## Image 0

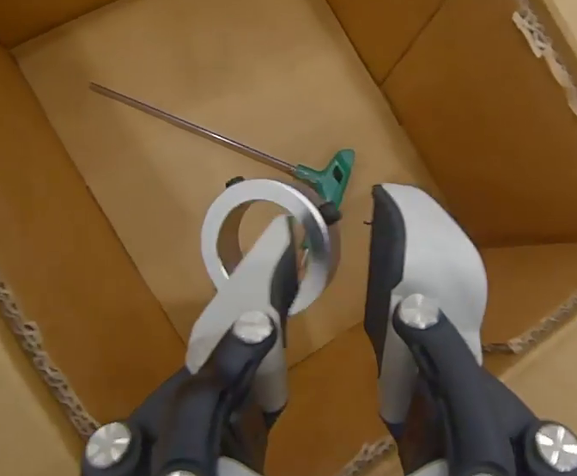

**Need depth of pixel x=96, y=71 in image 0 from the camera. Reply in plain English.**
Judging by eye, pixel x=96, y=71 in image 0 is 290 mm from the camera.

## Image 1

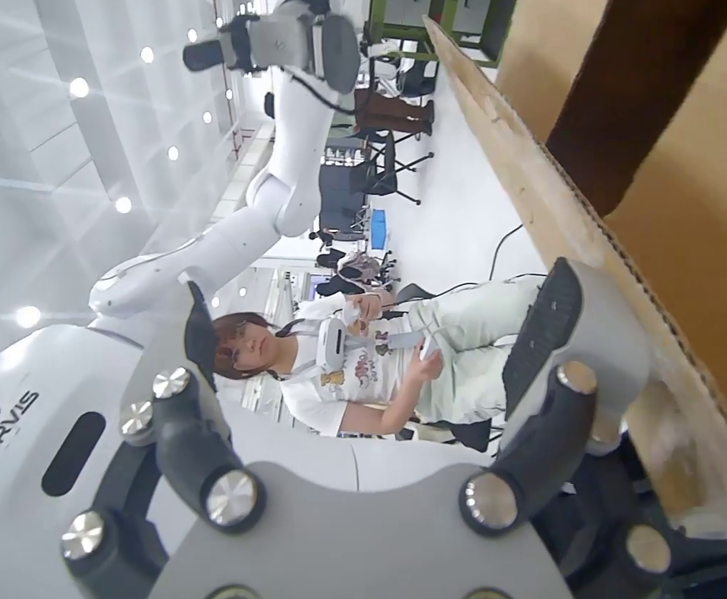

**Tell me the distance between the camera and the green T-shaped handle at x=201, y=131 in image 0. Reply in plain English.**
The distance from the camera to the green T-shaped handle at x=201, y=131 in image 0 comes out to 292 mm.

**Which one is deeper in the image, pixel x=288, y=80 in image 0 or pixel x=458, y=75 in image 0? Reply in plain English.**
As for pixel x=458, y=75 in image 0 and pixel x=288, y=80 in image 0, the farther away is pixel x=288, y=80 in image 0.

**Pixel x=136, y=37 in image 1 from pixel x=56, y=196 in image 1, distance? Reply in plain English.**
In the real scene, pixel x=136, y=37 in image 1 and pixel x=56, y=196 in image 1 are separated by 2390 mm, point to point.

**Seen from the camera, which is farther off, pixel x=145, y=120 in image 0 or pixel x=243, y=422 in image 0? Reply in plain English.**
Comparing pixel x=243, y=422 in image 0 and pixel x=145, y=120 in image 0, the more distant object is pixel x=145, y=120 in image 0.

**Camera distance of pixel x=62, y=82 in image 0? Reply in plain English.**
The depth of pixel x=62, y=82 in image 0 is 288 mm.

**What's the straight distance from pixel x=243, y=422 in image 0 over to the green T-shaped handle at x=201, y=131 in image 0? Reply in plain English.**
From pixel x=243, y=422 in image 0 to the green T-shaped handle at x=201, y=131 in image 0 it is 243 mm.

